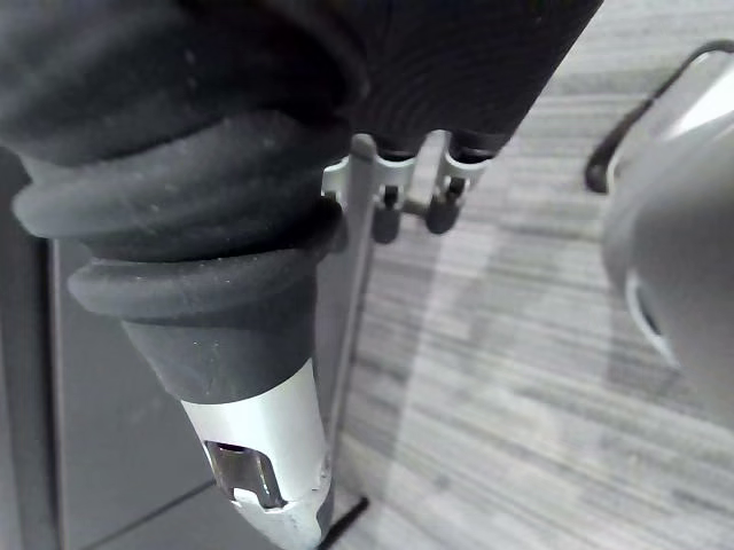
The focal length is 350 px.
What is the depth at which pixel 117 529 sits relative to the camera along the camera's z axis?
0.249 meters

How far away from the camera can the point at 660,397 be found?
0.467 meters

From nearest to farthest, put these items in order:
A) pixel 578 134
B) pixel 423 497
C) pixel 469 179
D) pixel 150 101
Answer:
pixel 150 101, pixel 469 179, pixel 578 134, pixel 423 497

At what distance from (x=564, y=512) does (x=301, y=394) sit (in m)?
0.650

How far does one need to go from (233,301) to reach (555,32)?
0.077 metres

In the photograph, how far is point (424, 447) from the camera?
0.678 m

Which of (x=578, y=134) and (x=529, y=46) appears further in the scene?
(x=578, y=134)

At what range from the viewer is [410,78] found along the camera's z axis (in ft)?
0.233

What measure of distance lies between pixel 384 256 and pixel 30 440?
58.8 centimetres

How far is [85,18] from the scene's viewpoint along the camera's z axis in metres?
0.037

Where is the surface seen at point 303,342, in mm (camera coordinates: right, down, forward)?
(-12, 12, 79)

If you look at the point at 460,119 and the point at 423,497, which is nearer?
the point at 460,119

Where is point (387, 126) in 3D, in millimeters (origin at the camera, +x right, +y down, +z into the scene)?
(8, -41, 89)

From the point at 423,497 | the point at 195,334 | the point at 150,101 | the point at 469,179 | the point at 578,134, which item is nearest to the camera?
the point at 150,101

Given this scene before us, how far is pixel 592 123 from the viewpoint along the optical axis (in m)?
0.492

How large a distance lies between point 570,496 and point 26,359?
67.5cm

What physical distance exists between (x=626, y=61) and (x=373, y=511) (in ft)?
3.002

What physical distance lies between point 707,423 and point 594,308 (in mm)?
192

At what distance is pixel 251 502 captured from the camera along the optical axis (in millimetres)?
105

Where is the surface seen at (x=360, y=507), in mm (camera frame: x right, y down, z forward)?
(13, 491, 782)

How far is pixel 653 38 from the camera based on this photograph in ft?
1.462

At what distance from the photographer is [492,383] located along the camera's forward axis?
593 mm

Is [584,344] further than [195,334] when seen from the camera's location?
Yes
